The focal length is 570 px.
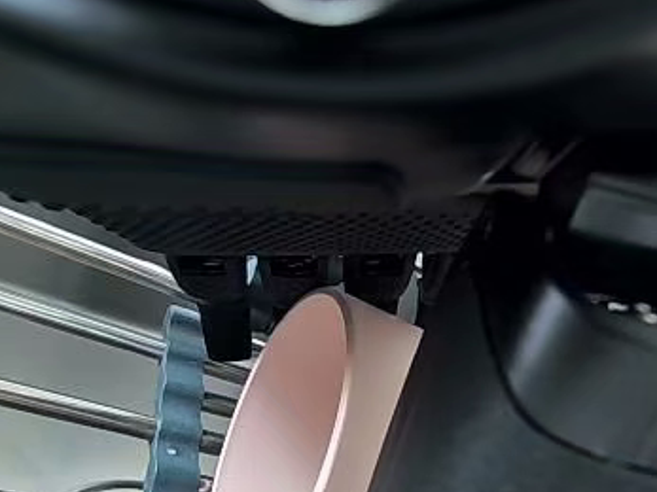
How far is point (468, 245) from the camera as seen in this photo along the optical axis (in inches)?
2.50

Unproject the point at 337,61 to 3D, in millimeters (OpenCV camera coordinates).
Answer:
(1, -15, 50)

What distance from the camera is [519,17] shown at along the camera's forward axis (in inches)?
1.88

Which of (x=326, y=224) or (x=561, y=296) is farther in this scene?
(x=326, y=224)

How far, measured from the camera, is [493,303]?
0.054m

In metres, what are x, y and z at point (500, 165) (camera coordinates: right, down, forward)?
(0.017, -0.008, 0.058)

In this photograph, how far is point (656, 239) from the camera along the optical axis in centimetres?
5.1

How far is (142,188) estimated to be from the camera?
6.3 centimetres

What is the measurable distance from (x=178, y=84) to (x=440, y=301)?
3.4 cm

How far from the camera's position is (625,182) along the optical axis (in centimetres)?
5.1

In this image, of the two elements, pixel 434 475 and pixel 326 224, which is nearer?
pixel 434 475

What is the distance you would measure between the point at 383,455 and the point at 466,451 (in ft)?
0.054

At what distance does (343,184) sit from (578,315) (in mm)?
26

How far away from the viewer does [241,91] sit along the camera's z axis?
51 millimetres

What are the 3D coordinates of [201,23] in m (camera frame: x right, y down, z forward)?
(-0.010, -0.017, 0.049)

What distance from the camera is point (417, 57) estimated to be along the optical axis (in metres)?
0.049

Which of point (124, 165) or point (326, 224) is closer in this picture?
point (124, 165)

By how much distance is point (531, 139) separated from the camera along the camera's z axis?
55 millimetres

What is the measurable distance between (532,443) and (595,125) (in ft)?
0.096

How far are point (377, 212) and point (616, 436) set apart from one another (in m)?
0.037
